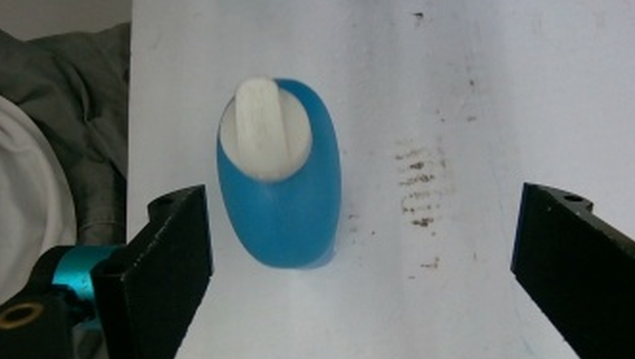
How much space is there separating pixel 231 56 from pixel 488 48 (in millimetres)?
221

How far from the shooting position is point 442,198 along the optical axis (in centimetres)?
33.0

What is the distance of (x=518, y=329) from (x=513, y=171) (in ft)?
0.40

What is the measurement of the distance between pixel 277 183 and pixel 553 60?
30.6 cm

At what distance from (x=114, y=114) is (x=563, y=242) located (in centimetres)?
41.0

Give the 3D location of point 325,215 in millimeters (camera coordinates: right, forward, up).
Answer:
(3, 176, -15)

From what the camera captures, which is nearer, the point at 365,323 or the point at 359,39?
the point at 365,323

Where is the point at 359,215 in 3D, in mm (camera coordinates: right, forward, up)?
(33, 330, -29)

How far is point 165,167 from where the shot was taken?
13.62 inches

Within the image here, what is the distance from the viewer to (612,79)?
34.5cm

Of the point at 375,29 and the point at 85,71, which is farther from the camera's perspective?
the point at 85,71

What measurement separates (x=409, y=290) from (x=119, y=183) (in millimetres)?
284

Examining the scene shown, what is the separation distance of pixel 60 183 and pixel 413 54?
328 mm

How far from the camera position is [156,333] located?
7.4cm

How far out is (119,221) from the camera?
381mm

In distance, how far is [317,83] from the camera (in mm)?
355

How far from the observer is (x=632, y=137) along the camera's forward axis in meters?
0.33

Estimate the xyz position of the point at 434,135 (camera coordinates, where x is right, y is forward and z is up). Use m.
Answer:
(0.096, 0.341, 0.036)

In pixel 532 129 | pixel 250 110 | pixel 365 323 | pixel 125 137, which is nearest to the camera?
pixel 250 110

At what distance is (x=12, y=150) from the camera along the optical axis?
0.36 metres

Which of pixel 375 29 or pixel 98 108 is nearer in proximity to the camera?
pixel 375 29

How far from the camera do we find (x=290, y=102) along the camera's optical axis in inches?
5.88

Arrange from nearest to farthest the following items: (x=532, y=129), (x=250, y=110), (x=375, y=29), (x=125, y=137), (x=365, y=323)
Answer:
(x=250, y=110)
(x=365, y=323)
(x=532, y=129)
(x=375, y=29)
(x=125, y=137)
